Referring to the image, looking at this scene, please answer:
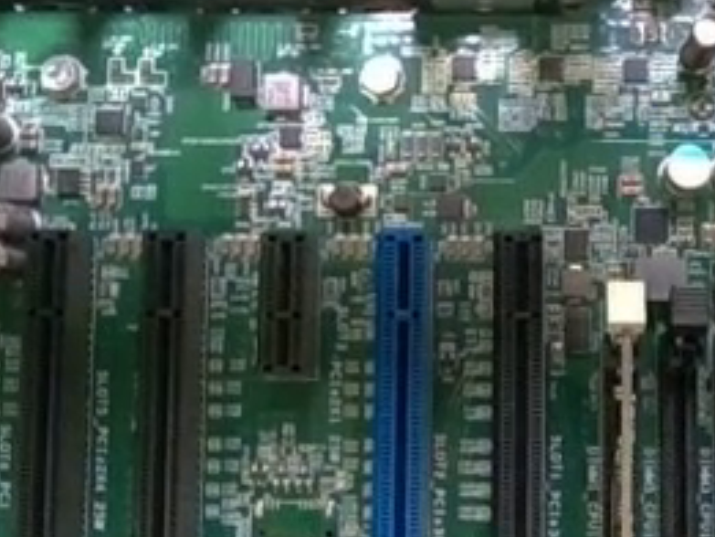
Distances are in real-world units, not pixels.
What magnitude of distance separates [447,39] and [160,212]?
0.203 feet

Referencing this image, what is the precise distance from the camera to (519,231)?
0.187m

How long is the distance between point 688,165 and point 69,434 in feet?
0.395

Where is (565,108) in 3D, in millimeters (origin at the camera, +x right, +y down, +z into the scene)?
(39, -30, 199)

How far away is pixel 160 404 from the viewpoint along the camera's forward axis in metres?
0.191

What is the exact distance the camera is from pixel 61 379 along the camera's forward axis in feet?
0.664

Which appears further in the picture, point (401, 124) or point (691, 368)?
point (401, 124)

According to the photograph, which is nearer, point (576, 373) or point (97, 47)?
point (576, 373)

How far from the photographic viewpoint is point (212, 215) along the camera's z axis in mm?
206

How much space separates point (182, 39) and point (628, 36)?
8.3 centimetres

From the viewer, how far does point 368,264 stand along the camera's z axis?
0.659 feet

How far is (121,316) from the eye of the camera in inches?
8.10

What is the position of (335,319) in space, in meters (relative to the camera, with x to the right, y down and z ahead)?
(-0.003, 0.009, 0.200)

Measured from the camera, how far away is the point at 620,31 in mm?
200

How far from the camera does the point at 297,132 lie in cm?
20.6

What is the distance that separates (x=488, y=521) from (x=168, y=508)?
55mm

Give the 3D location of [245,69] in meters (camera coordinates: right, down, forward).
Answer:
(-0.020, -0.037, 0.208)

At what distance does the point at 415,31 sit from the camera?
205 mm

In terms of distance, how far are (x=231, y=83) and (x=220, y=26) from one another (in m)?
0.012

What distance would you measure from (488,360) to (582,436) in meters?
0.022
